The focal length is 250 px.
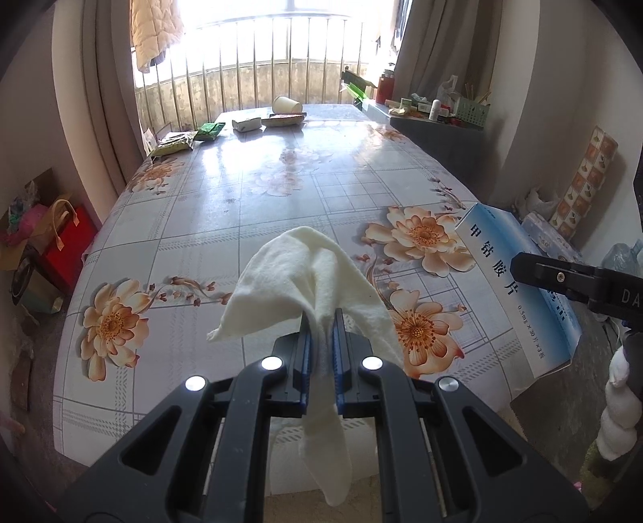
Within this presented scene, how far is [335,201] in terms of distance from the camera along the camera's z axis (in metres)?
0.299

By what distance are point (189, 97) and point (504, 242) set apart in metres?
2.426

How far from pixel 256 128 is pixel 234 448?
1.882ft

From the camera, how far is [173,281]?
206mm

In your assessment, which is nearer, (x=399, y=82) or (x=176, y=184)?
(x=176, y=184)

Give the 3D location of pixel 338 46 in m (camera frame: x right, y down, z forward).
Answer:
(0.125, -1.782, 1.536)

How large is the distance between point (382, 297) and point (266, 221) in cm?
15.0

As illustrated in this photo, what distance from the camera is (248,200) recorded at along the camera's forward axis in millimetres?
298

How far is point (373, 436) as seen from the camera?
0.129 m

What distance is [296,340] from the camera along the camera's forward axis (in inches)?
3.62

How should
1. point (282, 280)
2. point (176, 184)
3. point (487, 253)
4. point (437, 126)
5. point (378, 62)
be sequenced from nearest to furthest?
point (282, 280) → point (487, 253) → point (176, 184) → point (437, 126) → point (378, 62)

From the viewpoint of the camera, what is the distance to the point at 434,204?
0.307 m

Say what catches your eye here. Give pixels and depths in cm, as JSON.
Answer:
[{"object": "crumpled white cloth", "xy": [306, 278], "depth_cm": 12.0}, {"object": "flat carton", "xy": [287, 119], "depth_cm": 49.3}, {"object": "table", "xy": [257, 201], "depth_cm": 29.6}, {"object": "small white box", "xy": [247, 124], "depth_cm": 47.3}]

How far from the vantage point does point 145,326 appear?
17.0 centimetres

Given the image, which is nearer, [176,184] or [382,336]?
[382,336]

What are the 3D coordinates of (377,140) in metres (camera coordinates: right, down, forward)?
(0.113, -0.240, 0.465)

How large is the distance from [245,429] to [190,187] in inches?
14.13

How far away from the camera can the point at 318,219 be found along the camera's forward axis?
0.273m
